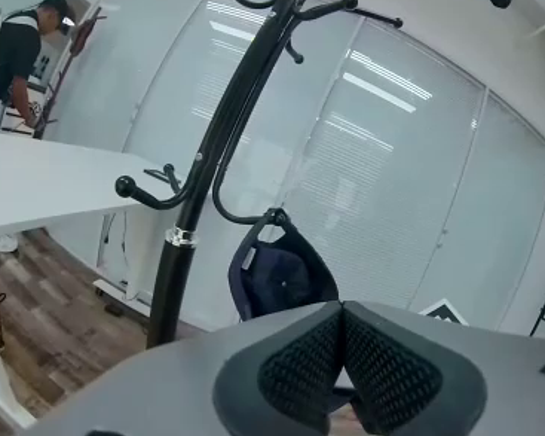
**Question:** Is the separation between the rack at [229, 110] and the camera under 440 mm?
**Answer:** Yes.

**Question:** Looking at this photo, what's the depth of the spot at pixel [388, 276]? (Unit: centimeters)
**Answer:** The depth is 126.9 cm.

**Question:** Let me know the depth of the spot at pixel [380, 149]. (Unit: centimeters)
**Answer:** 116.2 cm from the camera.

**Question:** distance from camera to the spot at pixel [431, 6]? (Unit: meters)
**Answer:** That's 0.899 m.

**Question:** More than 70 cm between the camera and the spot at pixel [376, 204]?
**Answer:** Yes.

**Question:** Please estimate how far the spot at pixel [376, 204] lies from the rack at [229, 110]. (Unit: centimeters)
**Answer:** The distance is about 113.3 cm.

